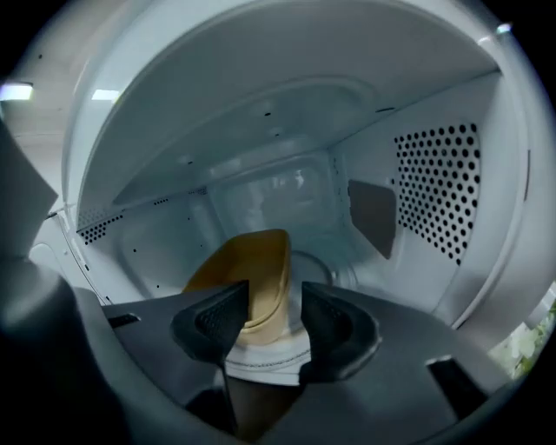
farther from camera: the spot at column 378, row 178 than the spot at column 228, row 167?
no

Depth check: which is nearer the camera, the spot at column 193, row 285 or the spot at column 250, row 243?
spot at column 193, row 285

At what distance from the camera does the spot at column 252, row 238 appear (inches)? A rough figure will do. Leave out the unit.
9

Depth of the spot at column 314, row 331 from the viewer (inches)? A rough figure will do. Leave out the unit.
3

